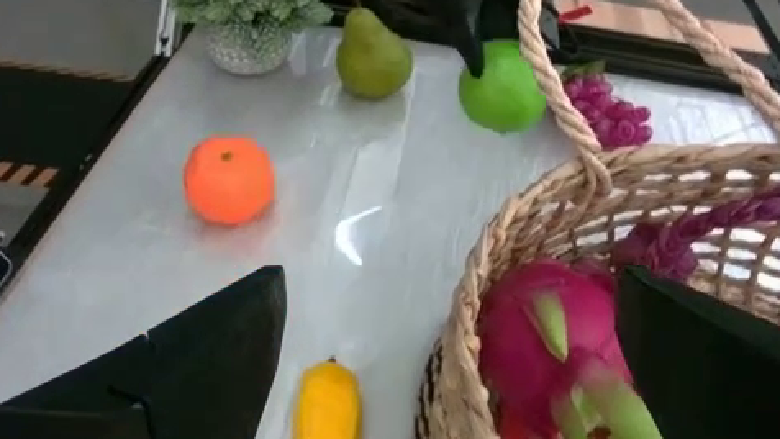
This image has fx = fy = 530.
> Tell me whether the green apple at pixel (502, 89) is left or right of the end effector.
right
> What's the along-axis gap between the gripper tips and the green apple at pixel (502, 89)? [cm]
40.7
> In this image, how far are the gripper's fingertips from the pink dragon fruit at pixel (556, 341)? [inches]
6.2
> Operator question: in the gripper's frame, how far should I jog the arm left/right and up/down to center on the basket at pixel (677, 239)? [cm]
right: 14.1 and down: 7.1
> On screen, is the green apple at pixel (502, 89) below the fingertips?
Nope.
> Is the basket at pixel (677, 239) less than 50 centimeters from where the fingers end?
Yep.
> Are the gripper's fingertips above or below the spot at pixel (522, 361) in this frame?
Above.
